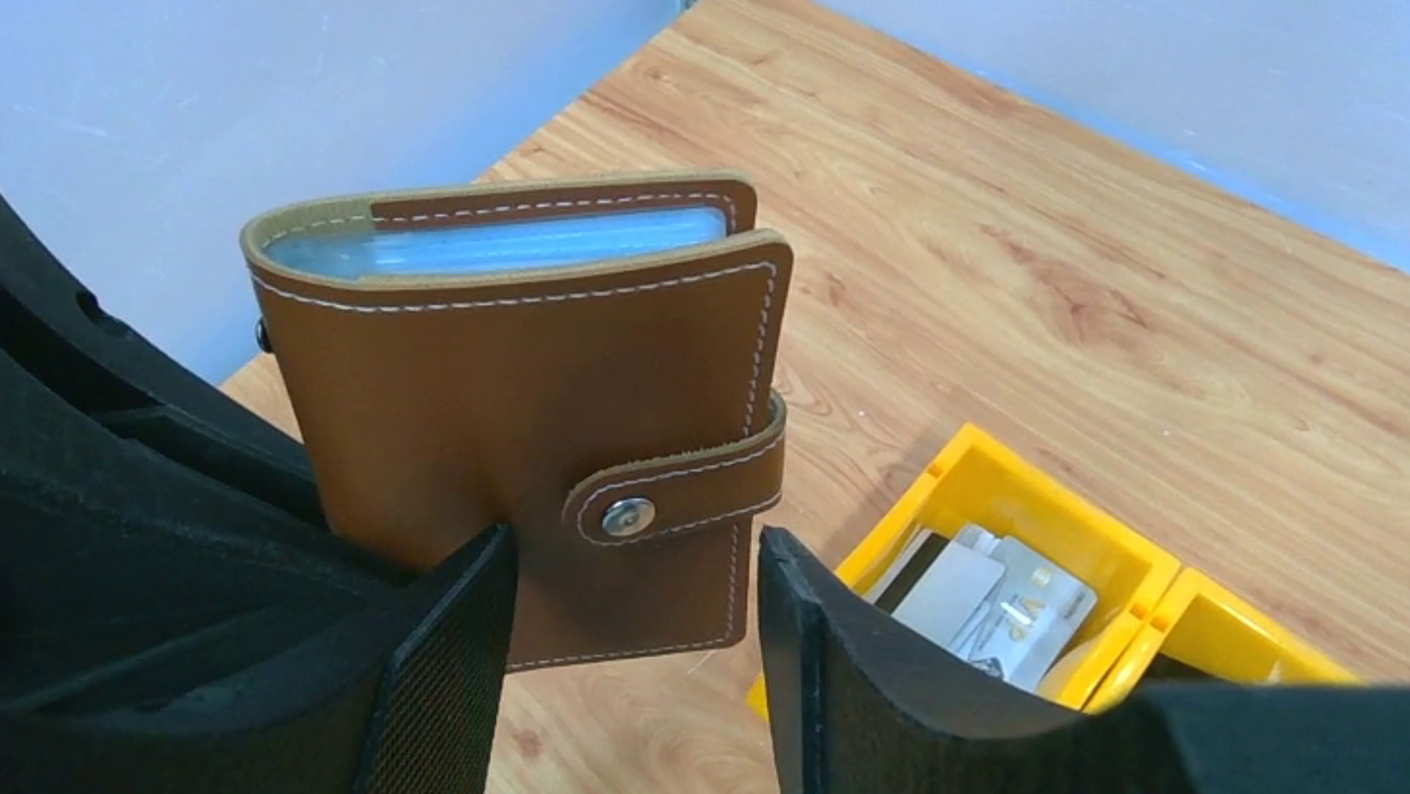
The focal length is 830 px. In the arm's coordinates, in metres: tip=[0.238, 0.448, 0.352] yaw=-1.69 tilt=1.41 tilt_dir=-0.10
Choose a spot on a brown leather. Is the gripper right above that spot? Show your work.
Brown leather: at (522, 397)
Spot straight below the gripper: (637, 548)
Gap right in the picture ≈ -0.012 m
Gap up in the picture ≈ 0.009 m
Picture right, in the arm's axes = (cos(yaw), sin(yaw)) = (cos(-1.69), sin(-1.69)) = (-0.119, -0.993)
Picture up, in the arm's axes = (-sin(yaw), cos(yaw)) = (0.993, -0.119)
Move = gap right * picture right + gap up * picture up = -0.012 * (-0.119, -0.993) + 0.009 * (0.993, -0.119) = (0.010, 0.011) m
Target = tip + move = (0.238, 0.448) + (0.010, 0.011) = (0.248, 0.459) m
Length of the move = sqrt(0.010^2 + 0.011^2) = 0.015 m
Lined up (within 0.02 m)? 0.015 < 0.02, so yes
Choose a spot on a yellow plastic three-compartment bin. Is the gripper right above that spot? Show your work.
Yellow plastic three-compartment bin: at (1163, 613)
Spot straight below the gripper: (637, 548)
Gap right in the picture ≈ 0.204 m
Gap up in the picture ≈ 0.068 m (measured in the arm's xy plane; from this camera angle, the point appears below the landing spot)
Picture right, in the arm's axes = (cos(yaw), sin(yaw)) = (cos(-1.69), sin(-1.69)) = (-0.119, -0.993)
Picture up, in the arm's axes = (-sin(yaw), cos(yaw)) = (0.993, -0.119)
Move = gap right * picture right + gap up * picture up = 0.204 * (-0.119, -0.993) + 0.068 * (0.993, -0.119) = (0.043, -0.211) m
Target = tip + move = (0.238, 0.448) + (0.043, -0.211) = (0.281, 0.237) m
Length of the move = sqrt(0.043^2 + (-0.211)^2) = 0.215 m
Lined up (within 0.02 m)? 0.215 >= 0.02, so no
